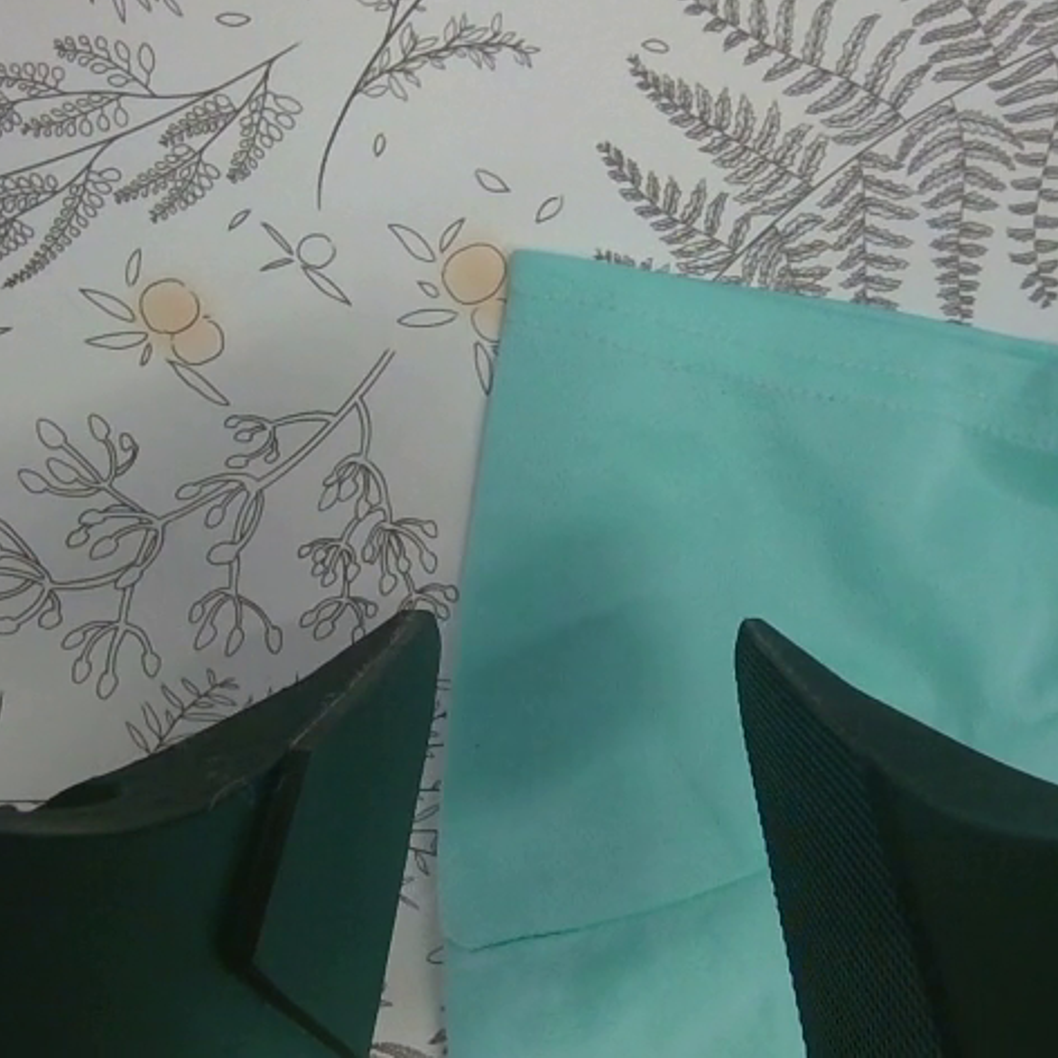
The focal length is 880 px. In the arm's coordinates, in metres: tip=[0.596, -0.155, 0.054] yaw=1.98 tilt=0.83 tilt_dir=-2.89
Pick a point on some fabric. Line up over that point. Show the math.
Fabric: pixel (980, 518)
Going straight down, the gripper lands at: (555, 607)
Gap right in the image ≈ 0.093 m
Gap up in the image ≈ 0.018 m
Image right, in the arm's axes = (cos(yaw), sin(yaw)) = (cos(1.98), sin(1.98)) = (-0.398, 0.917)
Image up, in the arm's axes = (-sin(yaw), cos(yaw)) = (-0.917, -0.398)
Move = gap right × image right + gap up × image up = 0.093 × (-0.398, 0.917) + 0.018 × (-0.917, -0.398) = (-0.054, 0.078) m
New position = tip + move = (0.596, -0.155) + (-0.054, 0.078) = (0.542, -0.077) m
Length of the move = √((-0.054)² + 0.078²) = 0.095 m
Lined up already (within 0.02 m)? 0.095 ≥ 0.02, so no
